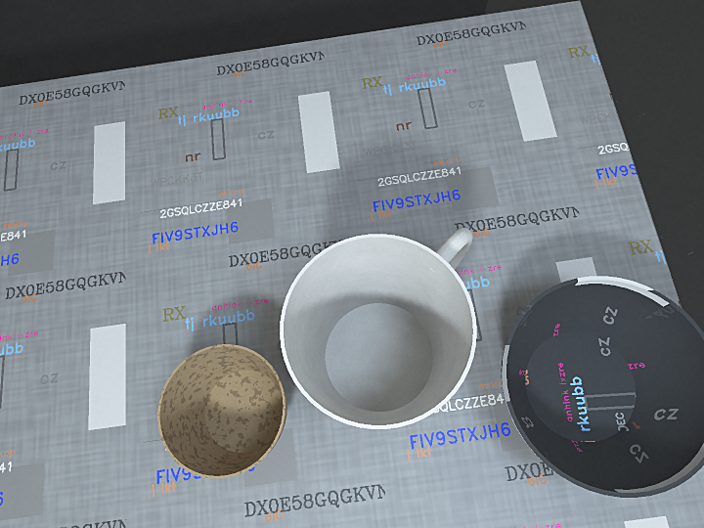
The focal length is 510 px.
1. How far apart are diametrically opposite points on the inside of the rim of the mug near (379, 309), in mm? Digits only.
96
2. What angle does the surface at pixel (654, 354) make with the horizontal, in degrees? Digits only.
59
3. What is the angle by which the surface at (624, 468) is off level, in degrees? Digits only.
62
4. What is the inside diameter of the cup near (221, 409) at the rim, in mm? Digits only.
78
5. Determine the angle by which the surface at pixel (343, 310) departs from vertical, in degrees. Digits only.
6
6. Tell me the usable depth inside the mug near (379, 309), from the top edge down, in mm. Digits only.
127
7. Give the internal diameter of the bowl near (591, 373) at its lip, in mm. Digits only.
127
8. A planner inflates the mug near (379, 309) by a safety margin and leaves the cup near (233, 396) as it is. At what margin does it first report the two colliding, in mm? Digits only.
20
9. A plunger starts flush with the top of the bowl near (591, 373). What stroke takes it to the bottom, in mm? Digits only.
53
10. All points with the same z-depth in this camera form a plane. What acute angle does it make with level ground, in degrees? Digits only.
17
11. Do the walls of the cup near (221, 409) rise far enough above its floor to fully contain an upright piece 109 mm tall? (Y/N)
N
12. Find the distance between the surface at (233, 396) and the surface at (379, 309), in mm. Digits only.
127
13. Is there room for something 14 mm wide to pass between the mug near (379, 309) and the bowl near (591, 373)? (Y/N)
Y
